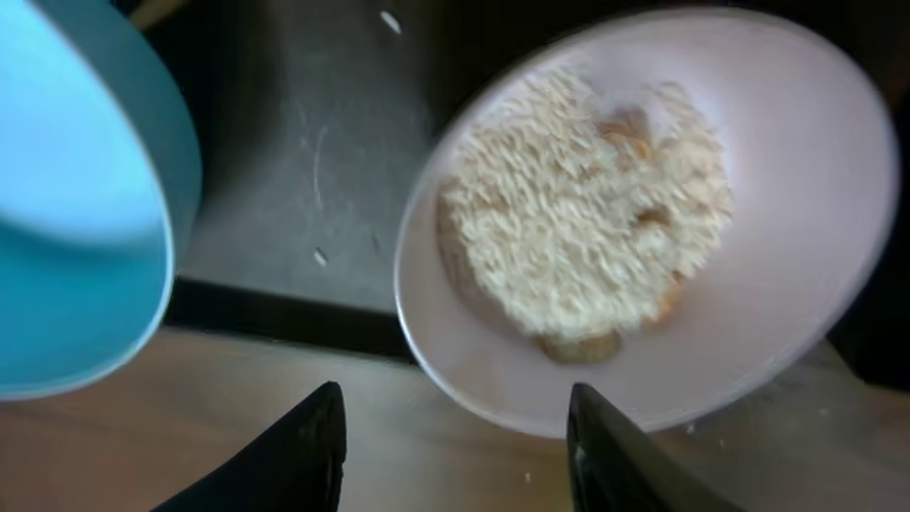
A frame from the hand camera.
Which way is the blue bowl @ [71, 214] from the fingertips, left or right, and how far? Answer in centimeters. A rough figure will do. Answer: Left: 12 centimeters
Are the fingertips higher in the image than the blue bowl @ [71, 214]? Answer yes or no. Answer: No
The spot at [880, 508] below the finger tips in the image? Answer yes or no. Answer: Yes
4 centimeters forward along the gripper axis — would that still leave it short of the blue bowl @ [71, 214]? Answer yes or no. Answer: Yes
